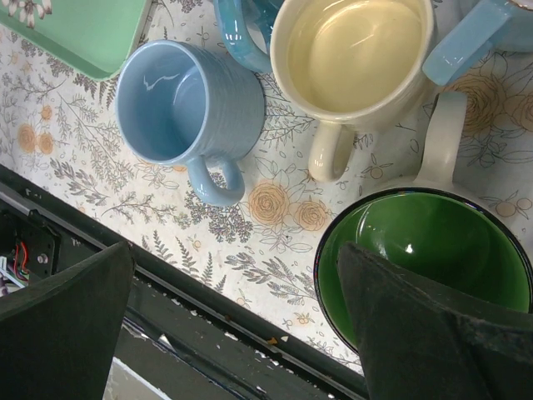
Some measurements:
If the robot finishes with the cream mug at (351, 45) and moves on to the light blue mug at (190, 103), is its sideways motion in the image to the left or right?
Answer:
left
Would nudging the cream mug at (351, 45) rightward in the camera's view give it more room from the light blue mug at (190, 103)?
Answer:
yes
